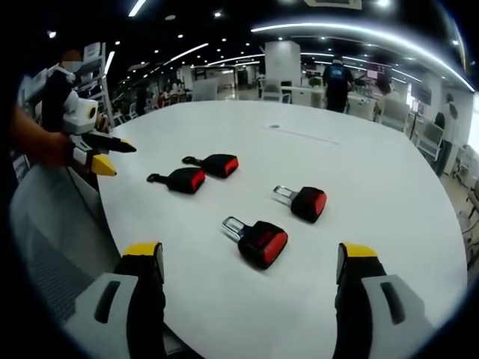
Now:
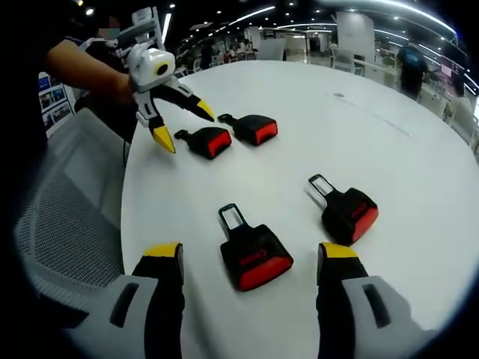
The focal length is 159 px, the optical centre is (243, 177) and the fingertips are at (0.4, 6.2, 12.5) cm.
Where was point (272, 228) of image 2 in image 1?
[265, 221]
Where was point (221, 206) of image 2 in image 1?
[222, 220]
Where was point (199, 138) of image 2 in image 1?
[176, 179]
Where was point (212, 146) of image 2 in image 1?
[193, 183]
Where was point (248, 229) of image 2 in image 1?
[249, 227]
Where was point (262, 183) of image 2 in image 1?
[241, 201]
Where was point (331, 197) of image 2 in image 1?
[292, 196]
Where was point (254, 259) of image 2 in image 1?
[266, 239]
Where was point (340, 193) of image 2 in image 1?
[297, 192]
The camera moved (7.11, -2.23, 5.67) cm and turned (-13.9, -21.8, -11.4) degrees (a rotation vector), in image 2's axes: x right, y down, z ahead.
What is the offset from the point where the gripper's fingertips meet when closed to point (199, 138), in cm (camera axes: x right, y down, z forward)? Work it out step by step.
In image 1: (176, 179)
Lens distortion: small
Corrected for the turn = (176, 179) rotated by (13.9, 21.8, 11.4) degrees = (244, 134)
Parallax in x = 244 − 199 = 45 px
Pixels from centre = 244 − 243 = 1 px
Depth = (focal length × move right − pixels from centre × move ahead) / parallax = (159 × 7.11 − 1 × 5.67) / 45 = (1130.49 − 5.67) / 45 = 1124.82 / 45 = 25.0 cm
Right of the camera ≈ -7.3 cm
Down from the camera ≈ -6.4 cm
Offset = (right, down, depth) − fingertips = (-7.3, -6.4, 25.0) − (0.4, 6.2, 12.5) = (-7.7, -12.6, 12.5) cm
Between the fingers? no
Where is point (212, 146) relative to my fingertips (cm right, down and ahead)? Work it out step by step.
In image 1: (193, 183)
Lens distortion: small
Corrected for the turn = (193, 183) rotated by (13.9, 21.8, 11.4) degrees = (258, 140)
Parallax in x = 258 − 212 = 46 px
Pixels from centre = 258 − 243 = 15 px
Depth = (focal length × move right − pixels from centre × move ahead) / parallax = (159 × 7.11 − 15 × 5.67) / 46 = (1130.49 − 85.05) / 46 = 1045.44 / 46 = 22.7 cm
Right of the camera ≈ -4.6 cm
Down from the camera ≈ -4.5 cm
Offset = (right, down, depth) − fingertips = (-4.6, -4.5, 22.7) − (0.4, 6.2, 12.5) = (-5.0, -10.7, 10.2) cm
Between the fingers? no
